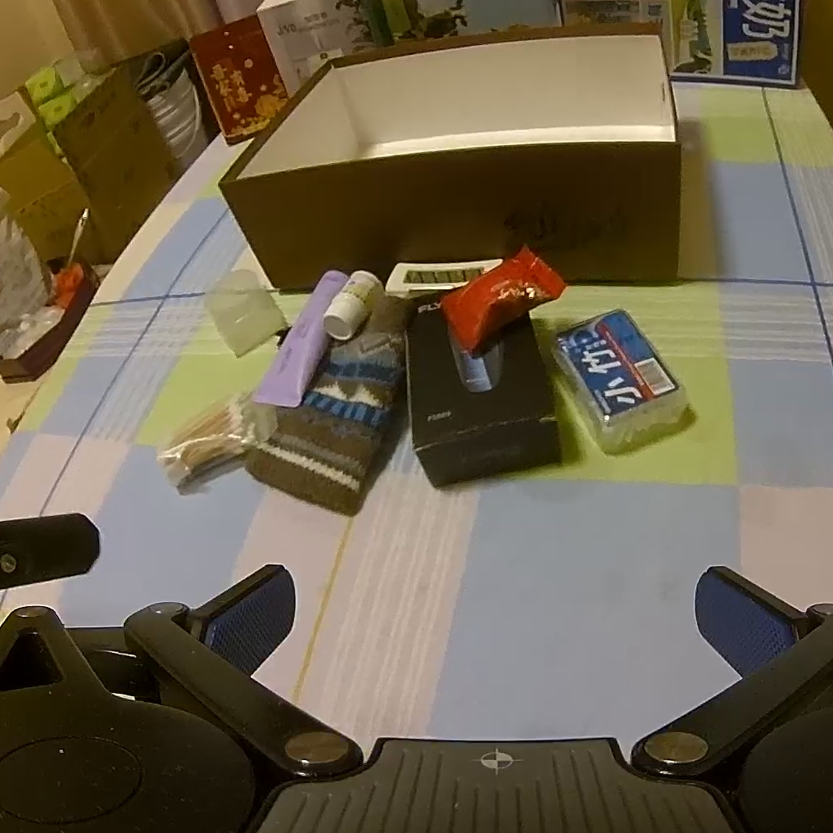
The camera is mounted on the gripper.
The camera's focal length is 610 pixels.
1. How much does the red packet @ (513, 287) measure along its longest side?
Roughly 0.070 m
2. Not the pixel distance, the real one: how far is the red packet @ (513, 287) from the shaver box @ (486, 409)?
Roughly 0.075 m
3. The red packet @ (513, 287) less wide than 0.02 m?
Nope
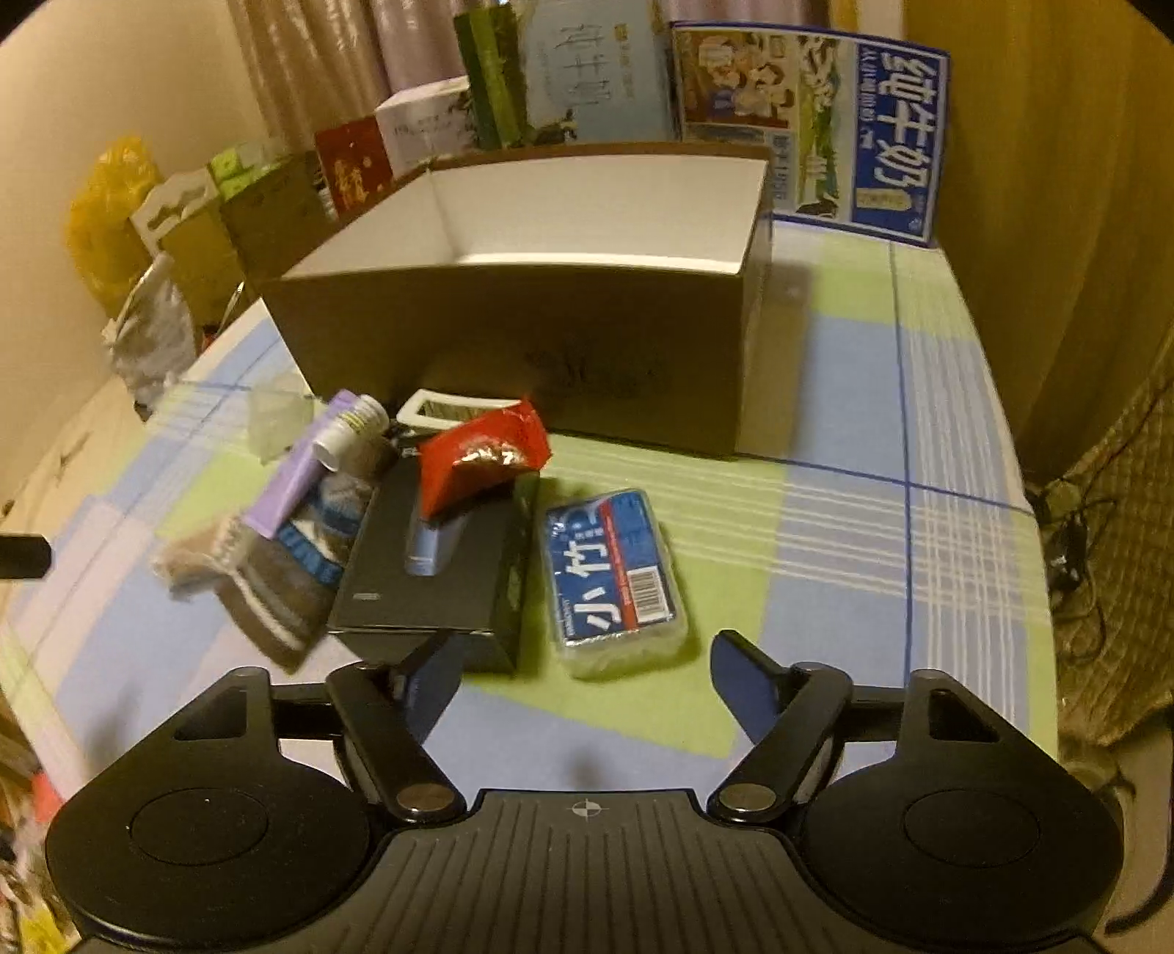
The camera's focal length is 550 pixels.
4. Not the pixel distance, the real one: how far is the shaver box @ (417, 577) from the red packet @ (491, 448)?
Roughly 0.066 m
